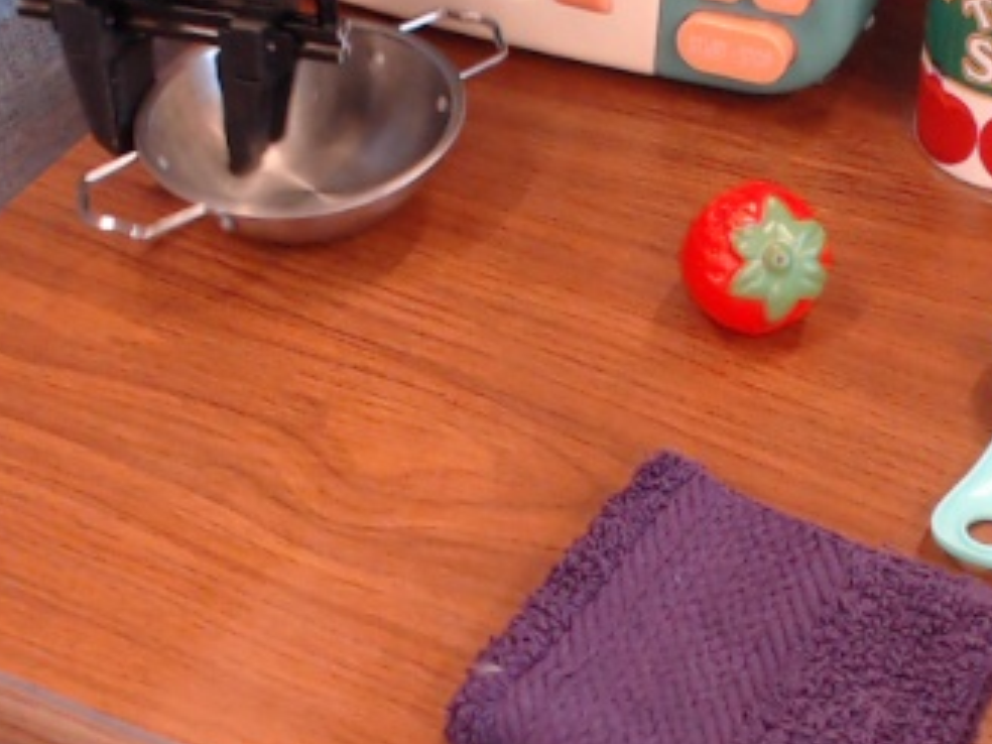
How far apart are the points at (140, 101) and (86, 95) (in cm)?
2.4
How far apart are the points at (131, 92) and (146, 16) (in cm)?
3.2
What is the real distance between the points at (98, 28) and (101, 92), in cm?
2.0
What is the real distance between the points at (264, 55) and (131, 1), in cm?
4.6
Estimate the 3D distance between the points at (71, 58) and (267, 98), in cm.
6.1
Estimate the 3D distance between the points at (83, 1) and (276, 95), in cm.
6.2
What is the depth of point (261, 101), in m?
0.537
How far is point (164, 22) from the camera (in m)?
0.539
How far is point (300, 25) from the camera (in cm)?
52.9
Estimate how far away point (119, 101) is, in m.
0.557
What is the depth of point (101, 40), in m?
0.539
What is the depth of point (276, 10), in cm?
52.7
